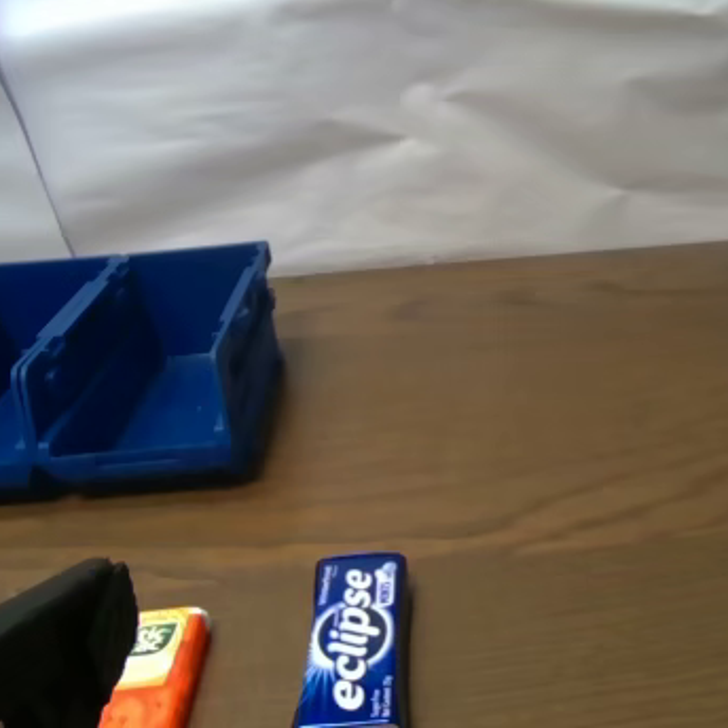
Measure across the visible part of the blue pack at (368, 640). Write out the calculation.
Real size ≈ 3.6 cm
Opposite edges: (309, 639), (406, 641)
Apparent size = √((406 - 309)² + (641 - 639)²) = 97 px
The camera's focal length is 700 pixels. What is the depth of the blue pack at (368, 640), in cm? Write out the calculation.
Depth = focal length · real size / apparent size = 700 · 3.6 / 97 = 26.0 cm
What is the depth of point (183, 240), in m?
0.587
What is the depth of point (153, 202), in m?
0.567
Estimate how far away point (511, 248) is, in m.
0.619
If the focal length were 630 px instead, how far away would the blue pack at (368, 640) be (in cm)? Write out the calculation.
Depth = focal length · real size / apparent size = 630 · 3.6 / 97 = 23.4 cm
